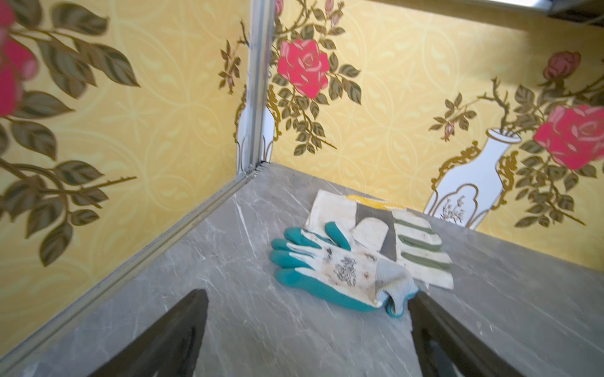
the spot at column 406, row 275 z distance from camera:
0.300 meters
range to the spot at column 383, row 151:
0.507 meters
the spot at column 296, row 327 depth estimate:
0.240 meters
the spot at column 234, row 37 to the spot at column 449, row 154 dist:
0.507 meters
measured distance the spot at column 388, row 28 to the spot at column 383, row 151:
0.235 meters
